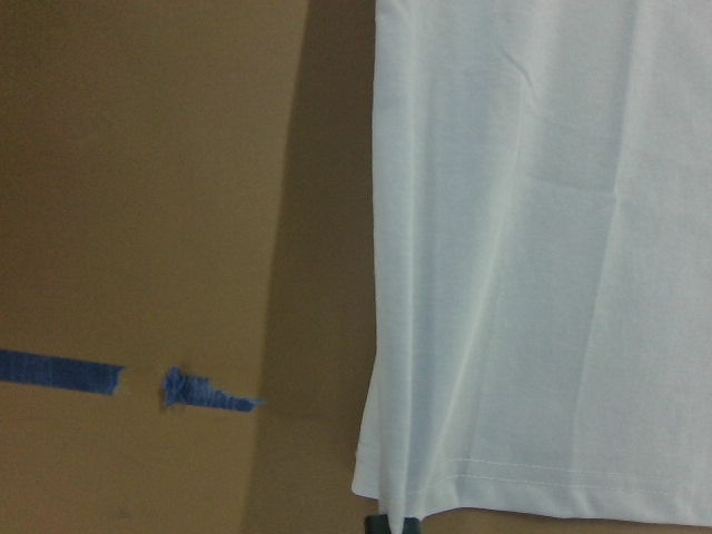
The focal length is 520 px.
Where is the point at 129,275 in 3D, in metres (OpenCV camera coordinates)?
(-0.079, 0.002, 0.180)

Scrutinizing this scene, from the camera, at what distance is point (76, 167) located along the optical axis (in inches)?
6.91

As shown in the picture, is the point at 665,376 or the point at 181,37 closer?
the point at 181,37

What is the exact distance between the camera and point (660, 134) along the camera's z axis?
24.0 cm

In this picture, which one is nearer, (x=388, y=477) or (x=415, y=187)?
(x=388, y=477)

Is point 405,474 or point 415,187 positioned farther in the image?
point 415,187

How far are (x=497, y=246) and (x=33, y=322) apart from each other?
0.175 m

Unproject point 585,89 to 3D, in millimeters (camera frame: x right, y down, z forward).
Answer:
(102, -81, 230)

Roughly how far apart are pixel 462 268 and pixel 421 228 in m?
0.023

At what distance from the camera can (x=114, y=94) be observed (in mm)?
179

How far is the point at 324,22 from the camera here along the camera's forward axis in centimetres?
19.9

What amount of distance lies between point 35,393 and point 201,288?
63 mm

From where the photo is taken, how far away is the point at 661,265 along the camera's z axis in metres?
0.241

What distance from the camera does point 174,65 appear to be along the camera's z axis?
0.604ft

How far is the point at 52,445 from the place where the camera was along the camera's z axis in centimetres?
17.3

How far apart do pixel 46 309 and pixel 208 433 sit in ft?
0.227

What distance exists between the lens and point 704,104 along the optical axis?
0.244m

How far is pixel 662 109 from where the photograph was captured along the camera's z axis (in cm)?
24.0

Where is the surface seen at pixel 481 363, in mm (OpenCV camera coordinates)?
(52, 39, 216)

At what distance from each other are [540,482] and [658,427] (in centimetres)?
6.6

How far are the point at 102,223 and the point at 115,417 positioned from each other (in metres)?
0.067
